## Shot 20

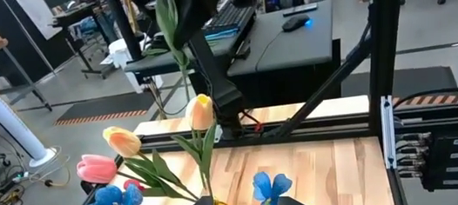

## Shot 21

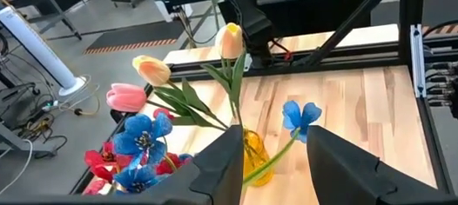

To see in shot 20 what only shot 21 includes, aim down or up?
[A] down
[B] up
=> A
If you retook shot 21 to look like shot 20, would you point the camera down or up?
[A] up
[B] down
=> A
